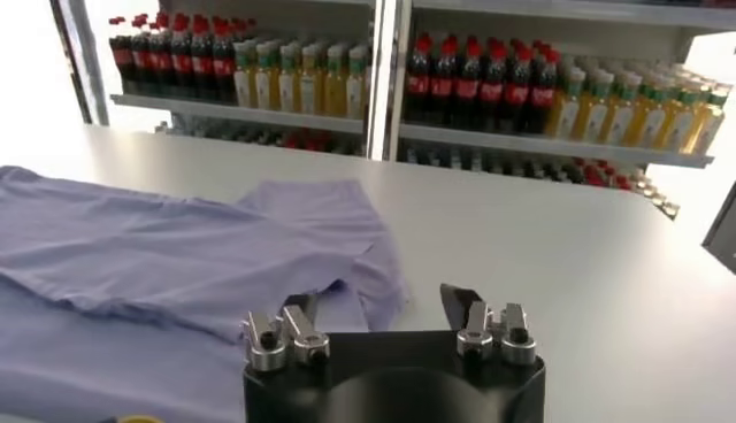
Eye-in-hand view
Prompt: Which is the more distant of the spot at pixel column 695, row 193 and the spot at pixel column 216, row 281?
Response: spot at pixel column 695, row 193

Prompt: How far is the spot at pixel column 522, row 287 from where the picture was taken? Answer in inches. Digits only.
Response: 15.2

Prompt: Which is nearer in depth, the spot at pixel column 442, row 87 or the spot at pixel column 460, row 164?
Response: spot at pixel column 442, row 87

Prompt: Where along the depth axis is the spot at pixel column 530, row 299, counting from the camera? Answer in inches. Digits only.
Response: 14.6

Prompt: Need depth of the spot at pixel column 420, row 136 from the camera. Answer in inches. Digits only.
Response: 45.5

